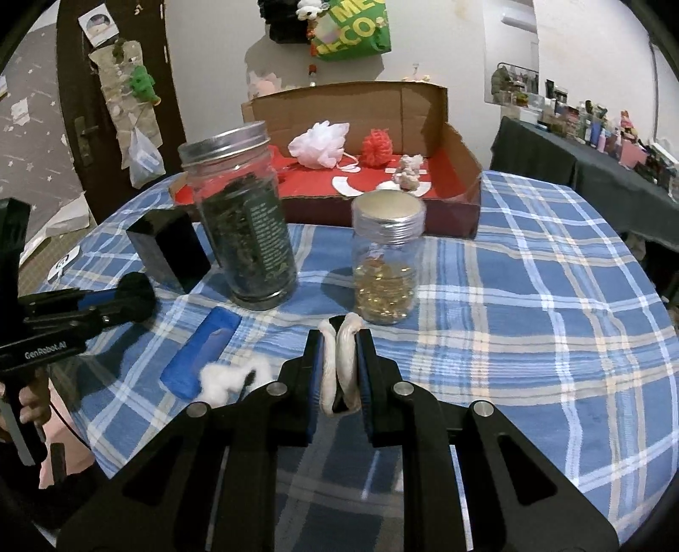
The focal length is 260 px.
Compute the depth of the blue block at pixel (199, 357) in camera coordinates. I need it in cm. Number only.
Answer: 15
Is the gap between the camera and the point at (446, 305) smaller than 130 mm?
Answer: No.
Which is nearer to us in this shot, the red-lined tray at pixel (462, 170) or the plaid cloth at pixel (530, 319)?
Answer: plaid cloth
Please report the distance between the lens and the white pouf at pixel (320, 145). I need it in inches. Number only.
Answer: 15
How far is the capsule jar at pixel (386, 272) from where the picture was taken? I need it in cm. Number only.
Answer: 15
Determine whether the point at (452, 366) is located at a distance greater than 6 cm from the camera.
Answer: Yes.
